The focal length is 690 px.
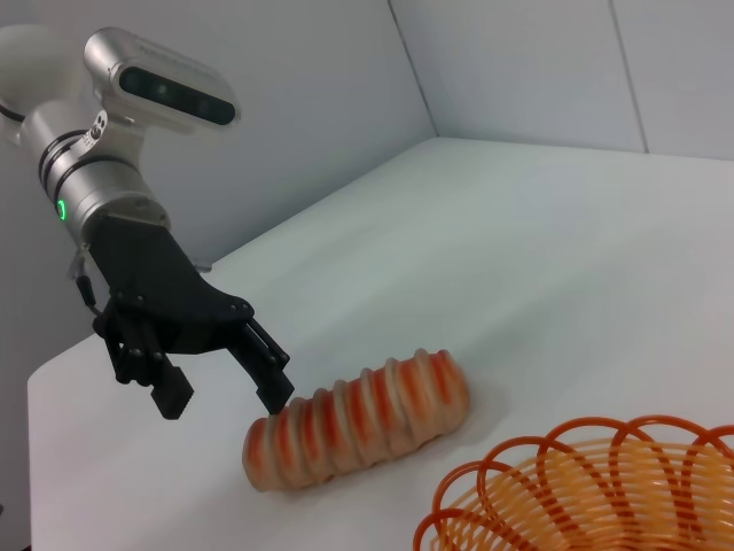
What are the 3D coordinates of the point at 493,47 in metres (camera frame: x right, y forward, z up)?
(0.140, 0.823, 0.270)

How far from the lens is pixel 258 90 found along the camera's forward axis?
38.21 inches

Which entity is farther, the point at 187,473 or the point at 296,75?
the point at 296,75

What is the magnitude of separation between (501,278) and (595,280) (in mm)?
84

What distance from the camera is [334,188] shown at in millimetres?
1048

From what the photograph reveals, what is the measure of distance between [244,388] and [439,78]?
58.4 cm

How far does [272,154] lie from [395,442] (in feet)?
2.188

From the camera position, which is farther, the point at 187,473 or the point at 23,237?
the point at 23,237

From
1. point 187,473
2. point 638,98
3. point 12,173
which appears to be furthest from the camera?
point 12,173

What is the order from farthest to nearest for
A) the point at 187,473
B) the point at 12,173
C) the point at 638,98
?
1. the point at 12,173
2. the point at 638,98
3. the point at 187,473

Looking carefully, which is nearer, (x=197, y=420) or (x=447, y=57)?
(x=197, y=420)

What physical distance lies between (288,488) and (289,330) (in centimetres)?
23.2

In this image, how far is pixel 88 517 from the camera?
1.686 feet

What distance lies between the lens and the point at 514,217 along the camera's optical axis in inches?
26.07

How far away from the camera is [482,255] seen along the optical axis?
0.618m

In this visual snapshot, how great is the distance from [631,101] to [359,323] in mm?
330

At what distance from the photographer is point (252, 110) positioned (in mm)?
975

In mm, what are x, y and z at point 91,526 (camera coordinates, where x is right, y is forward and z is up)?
(-203, 503, -179)

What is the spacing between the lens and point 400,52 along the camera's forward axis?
3.398 ft

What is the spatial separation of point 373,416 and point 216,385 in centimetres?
23.9

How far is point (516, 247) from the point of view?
0.603m

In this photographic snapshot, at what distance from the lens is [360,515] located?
1.295ft

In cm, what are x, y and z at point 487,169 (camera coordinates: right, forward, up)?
(13.2, 81.3, 12.6)
